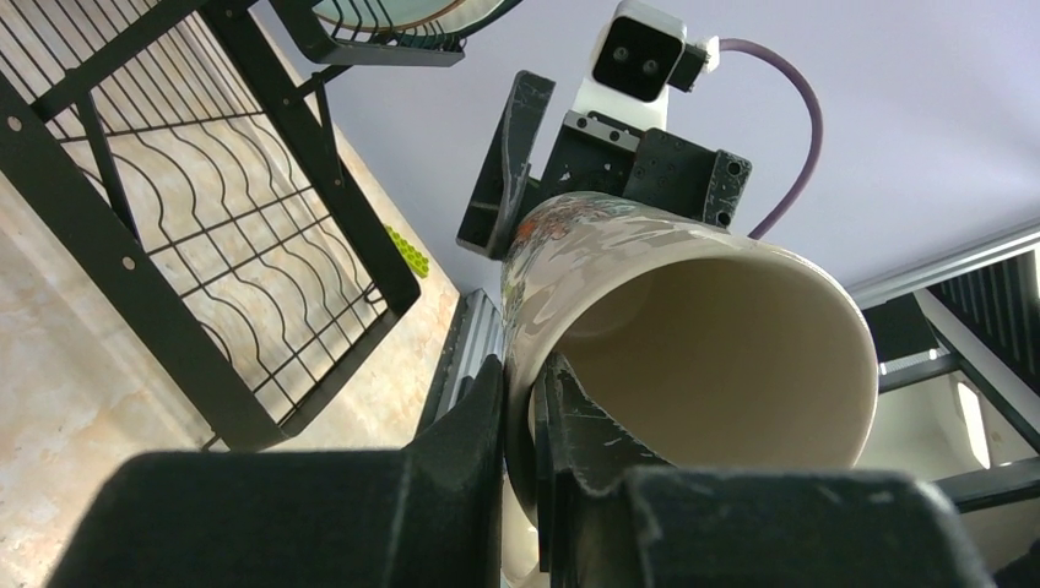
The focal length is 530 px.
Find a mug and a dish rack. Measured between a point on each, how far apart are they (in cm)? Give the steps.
Mug: at (709, 333), depth ≈ 18.5 cm
Dish rack: at (171, 164), depth ≈ 45.7 cm
Gap across the image ≈ 39.6 cm
Depth gap = 45.7 - 18.5 = 27.2 cm
Total distance = √(gap across the image² + depth gap²) = √(39.6² + 27.2²) = 48.0 cm
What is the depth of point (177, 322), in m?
0.339
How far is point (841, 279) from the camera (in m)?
0.877
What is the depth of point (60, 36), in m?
0.410
